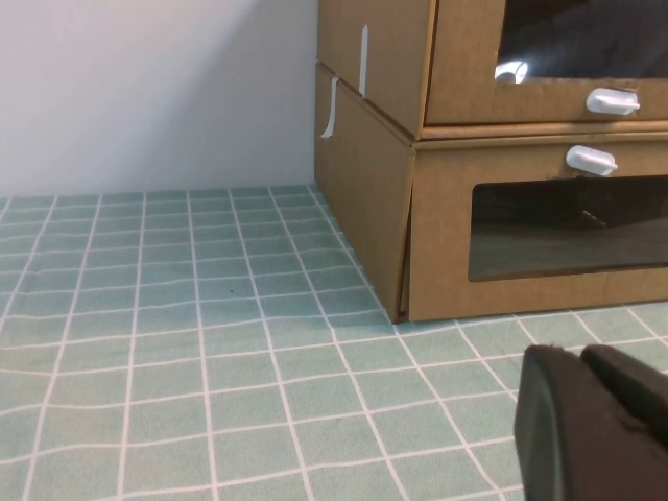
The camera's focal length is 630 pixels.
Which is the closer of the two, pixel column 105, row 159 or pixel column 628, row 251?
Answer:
Going with pixel column 628, row 251.
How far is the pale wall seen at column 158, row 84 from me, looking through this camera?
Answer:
Depth: 27.3 inches.
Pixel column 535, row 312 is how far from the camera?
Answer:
Estimated at 20.1 inches.
